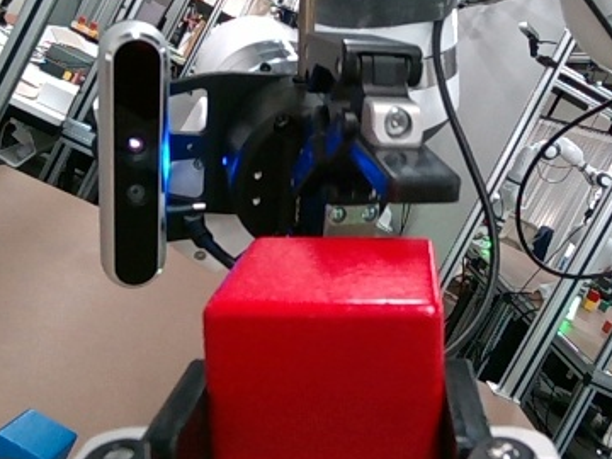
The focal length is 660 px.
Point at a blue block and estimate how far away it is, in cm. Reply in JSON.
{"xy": [33, 439], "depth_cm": 52.1}
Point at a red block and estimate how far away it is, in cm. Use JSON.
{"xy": [323, 328], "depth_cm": 13.9}
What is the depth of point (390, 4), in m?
0.35
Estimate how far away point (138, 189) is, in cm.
26.3
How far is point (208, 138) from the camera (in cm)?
30.4
